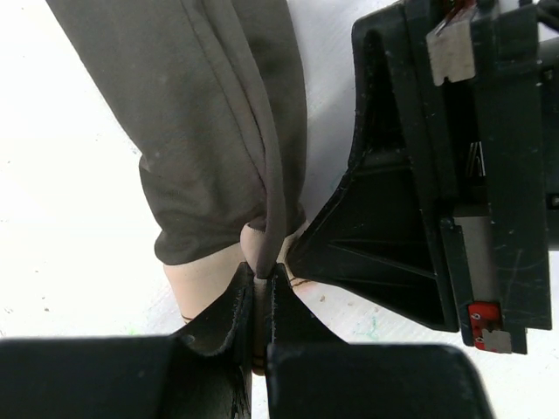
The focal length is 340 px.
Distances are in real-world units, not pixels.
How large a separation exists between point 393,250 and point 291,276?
0.068 meters

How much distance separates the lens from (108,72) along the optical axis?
5.92 inches

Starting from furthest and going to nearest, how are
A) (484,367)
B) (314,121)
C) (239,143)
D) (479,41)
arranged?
(484,367) > (314,121) > (239,143) > (479,41)

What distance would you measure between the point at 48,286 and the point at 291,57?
0.167 metres

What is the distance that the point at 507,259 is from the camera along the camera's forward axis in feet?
0.262

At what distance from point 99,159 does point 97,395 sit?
15.9 cm

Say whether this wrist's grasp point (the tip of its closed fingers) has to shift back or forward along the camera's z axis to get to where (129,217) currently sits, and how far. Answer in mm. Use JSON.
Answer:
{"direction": "forward", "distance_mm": 22}

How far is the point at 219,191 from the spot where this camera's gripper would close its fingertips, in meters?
0.040

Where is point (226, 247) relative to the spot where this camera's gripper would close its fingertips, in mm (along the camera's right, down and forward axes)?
(-18, -9, 6)

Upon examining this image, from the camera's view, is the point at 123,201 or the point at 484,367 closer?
the point at 123,201

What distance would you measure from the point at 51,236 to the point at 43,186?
0.083 ft

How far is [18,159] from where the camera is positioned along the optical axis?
161mm

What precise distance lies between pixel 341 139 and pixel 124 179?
0.362 ft

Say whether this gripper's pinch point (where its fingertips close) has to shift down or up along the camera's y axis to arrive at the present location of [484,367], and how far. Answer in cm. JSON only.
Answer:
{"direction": "down", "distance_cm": 6.9}

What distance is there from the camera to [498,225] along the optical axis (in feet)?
0.251

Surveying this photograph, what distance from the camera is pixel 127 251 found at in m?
0.173

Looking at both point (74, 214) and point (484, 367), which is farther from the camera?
point (484, 367)

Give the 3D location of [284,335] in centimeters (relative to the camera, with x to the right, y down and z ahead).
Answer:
(0.0, 2.7, 7.5)

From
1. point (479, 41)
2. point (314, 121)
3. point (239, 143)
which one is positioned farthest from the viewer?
point (314, 121)

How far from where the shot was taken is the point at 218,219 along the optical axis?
0.152m

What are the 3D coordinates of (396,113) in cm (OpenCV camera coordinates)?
(2.9, -2.6, 8.8)

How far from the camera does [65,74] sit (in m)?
0.158

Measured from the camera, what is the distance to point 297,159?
167 millimetres

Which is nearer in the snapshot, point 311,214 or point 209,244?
point 209,244

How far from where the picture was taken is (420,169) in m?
0.083

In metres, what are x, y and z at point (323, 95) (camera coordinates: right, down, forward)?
(0.019, -0.058, 0.170)

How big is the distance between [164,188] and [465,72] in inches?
4.95
